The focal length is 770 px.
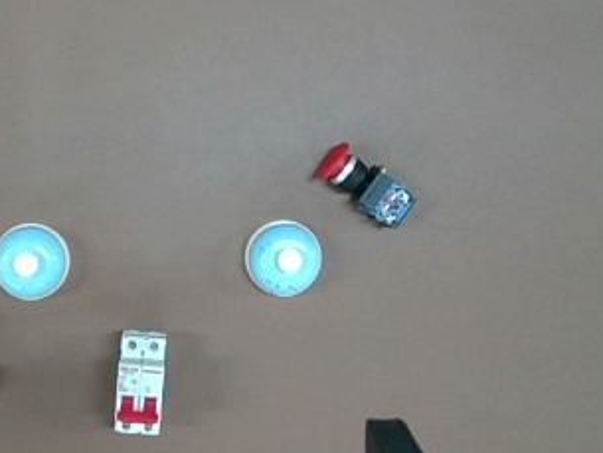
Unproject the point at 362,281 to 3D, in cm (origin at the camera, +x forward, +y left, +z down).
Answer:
(67.9, -5.0, 4.6)

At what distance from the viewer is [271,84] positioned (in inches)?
25.86

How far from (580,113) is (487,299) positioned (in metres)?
0.183

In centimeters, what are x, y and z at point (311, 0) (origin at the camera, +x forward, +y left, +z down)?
(65.9, -0.8, -19.6)

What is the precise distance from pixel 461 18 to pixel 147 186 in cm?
31.1

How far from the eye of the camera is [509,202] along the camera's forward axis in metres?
0.698

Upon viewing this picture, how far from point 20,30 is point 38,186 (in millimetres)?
135

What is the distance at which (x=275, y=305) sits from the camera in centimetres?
66.7

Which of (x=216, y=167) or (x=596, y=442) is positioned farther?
(x=596, y=442)

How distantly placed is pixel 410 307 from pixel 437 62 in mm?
214

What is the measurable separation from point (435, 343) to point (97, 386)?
0.957ft

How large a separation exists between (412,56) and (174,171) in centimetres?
22.9

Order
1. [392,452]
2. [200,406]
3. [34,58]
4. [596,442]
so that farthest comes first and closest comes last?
[596,442], [200,406], [34,58], [392,452]

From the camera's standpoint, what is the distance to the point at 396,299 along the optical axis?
68.5 centimetres

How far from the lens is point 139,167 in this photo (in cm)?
64.1

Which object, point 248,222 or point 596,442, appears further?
point 596,442

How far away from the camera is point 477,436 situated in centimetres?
70.3

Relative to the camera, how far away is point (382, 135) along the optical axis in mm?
676

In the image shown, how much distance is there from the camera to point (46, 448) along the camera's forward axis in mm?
639

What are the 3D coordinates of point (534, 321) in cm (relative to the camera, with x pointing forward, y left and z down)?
(70.7, -19.8, 8.0)

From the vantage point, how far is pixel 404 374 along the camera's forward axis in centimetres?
68.9

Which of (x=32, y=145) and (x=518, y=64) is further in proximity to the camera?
(x=518, y=64)

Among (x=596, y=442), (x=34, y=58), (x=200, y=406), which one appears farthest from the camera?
(x=596, y=442)
